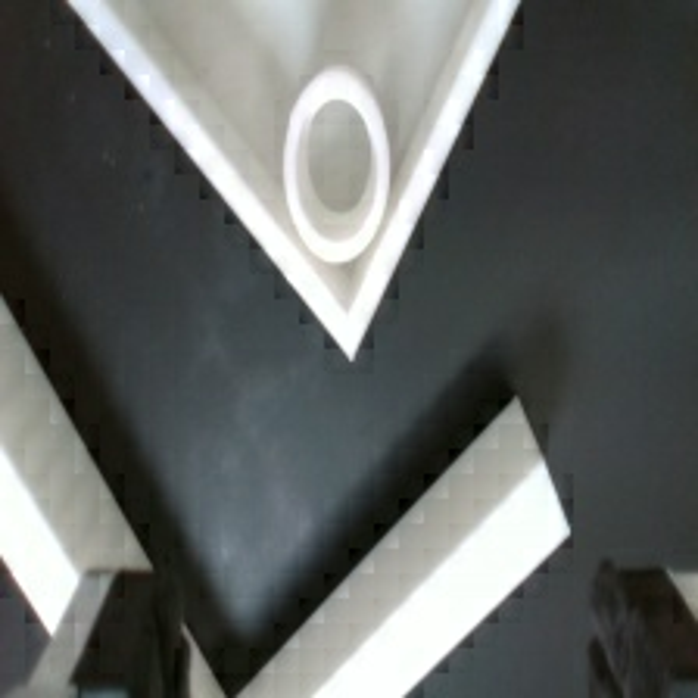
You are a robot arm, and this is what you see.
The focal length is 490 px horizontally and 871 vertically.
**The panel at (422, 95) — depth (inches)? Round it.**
Estimated at 7 in.

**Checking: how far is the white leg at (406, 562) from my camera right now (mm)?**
I'd say 189 mm.

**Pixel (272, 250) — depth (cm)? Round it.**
15 cm from the camera.

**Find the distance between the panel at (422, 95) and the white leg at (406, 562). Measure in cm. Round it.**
Just about 10 cm.

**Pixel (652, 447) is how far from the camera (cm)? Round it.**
It's roughly 20 cm from the lens.

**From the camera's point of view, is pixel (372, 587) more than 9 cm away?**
yep

